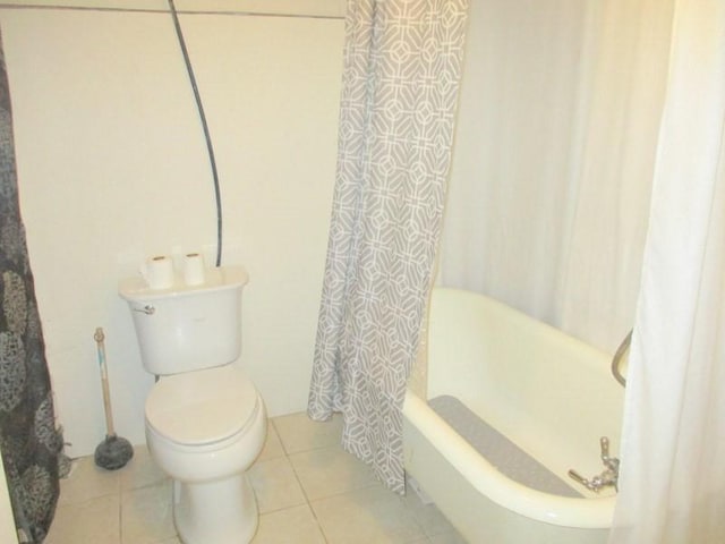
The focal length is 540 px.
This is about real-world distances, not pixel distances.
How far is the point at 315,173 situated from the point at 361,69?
2.08 feet

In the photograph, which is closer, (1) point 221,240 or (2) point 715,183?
(2) point 715,183

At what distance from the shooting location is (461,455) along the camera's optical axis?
146 centimetres

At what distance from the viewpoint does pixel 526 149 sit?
2.17m

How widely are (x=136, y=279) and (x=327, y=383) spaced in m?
0.85

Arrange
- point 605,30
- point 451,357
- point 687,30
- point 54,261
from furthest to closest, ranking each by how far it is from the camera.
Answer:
point 451,357, point 54,261, point 605,30, point 687,30

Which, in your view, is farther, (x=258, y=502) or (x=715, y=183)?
(x=258, y=502)

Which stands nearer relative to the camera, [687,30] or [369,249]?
[687,30]

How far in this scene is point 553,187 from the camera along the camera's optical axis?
206 cm

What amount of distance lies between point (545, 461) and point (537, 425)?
0.16 metres

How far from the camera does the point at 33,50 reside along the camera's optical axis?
72.5 inches

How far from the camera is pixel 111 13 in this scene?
1.89 metres

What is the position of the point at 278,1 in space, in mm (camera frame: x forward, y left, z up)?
(2072, 323, 1035)

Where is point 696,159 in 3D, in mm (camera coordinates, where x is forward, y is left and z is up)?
(914, -563, 190)

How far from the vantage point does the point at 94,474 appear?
2.23 meters

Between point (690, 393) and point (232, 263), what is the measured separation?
175cm

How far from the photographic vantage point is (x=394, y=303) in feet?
5.87

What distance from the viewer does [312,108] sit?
2250mm

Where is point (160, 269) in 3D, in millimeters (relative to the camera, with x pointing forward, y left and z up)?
(2008, 750, 11)

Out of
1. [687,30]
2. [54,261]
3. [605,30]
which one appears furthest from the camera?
[54,261]

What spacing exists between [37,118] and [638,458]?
209 centimetres

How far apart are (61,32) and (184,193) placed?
0.67 metres

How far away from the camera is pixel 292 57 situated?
2.16 metres
